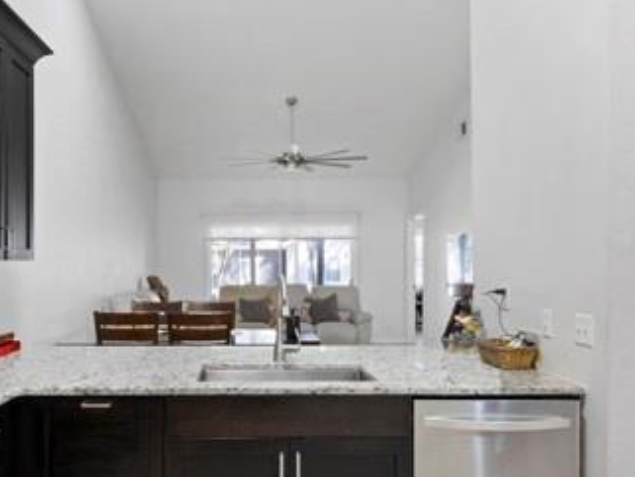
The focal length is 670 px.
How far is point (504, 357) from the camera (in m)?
2.807
